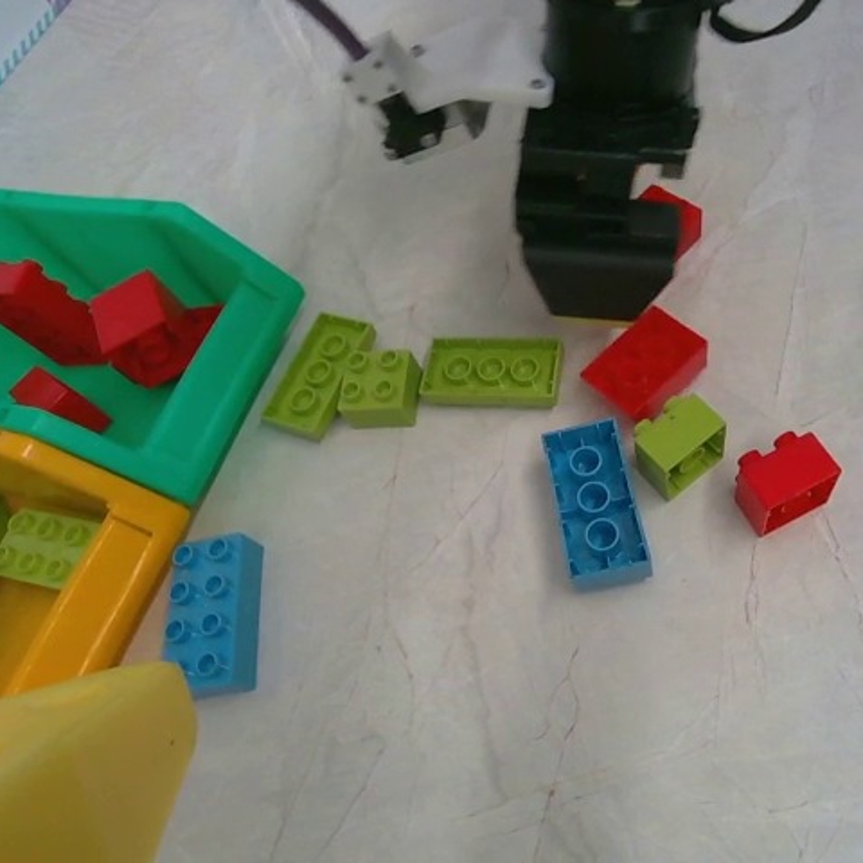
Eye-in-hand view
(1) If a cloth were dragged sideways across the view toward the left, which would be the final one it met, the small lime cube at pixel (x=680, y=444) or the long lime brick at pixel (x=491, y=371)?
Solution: The long lime brick.
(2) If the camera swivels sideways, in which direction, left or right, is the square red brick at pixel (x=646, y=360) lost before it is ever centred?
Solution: Left.
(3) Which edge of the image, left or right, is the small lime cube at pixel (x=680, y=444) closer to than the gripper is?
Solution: Right.
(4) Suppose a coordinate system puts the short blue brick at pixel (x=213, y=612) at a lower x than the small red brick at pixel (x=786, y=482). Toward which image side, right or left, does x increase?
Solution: Right.
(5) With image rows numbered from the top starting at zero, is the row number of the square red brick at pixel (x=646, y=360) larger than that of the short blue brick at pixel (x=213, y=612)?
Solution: No.
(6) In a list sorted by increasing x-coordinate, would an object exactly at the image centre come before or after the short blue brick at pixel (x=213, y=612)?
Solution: After.
